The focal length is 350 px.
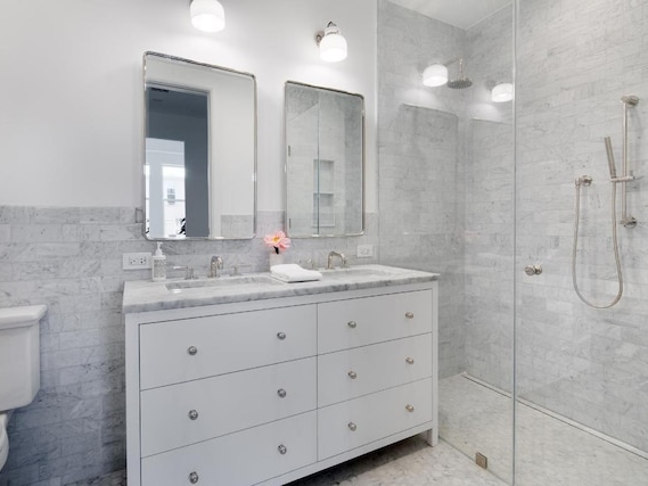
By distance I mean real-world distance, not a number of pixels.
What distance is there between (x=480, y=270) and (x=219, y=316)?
1558 mm

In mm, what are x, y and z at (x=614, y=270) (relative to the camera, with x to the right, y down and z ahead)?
(1510, 143, 1817)

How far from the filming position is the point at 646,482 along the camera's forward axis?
5.02 ft

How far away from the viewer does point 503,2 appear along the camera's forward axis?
77.0 inches

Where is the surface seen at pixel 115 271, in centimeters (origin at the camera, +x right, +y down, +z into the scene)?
(-107, 15, 177)

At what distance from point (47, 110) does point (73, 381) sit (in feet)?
4.32

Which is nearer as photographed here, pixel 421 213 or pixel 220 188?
pixel 220 188

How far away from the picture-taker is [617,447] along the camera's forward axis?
5.75 ft

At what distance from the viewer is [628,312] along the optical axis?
5.85 ft

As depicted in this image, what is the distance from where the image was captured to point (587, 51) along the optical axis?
6.10 feet

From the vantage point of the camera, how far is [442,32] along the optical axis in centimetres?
234

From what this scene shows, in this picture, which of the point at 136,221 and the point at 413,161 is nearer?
the point at 136,221

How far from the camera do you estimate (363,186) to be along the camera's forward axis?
2519mm

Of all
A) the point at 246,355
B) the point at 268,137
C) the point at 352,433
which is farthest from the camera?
the point at 268,137

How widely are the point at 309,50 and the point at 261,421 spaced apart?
7.17 ft

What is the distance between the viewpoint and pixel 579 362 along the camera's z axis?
1939 millimetres

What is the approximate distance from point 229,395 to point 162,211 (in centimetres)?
102

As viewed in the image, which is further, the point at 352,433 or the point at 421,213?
the point at 421,213

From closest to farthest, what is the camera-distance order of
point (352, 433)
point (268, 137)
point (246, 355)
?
point (246, 355), point (352, 433), point (268, 137)

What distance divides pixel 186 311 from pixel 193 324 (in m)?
0.06

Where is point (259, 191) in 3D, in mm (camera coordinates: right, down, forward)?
(-399, -314, 2131)

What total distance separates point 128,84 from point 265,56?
81cm

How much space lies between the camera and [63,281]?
1687 mm
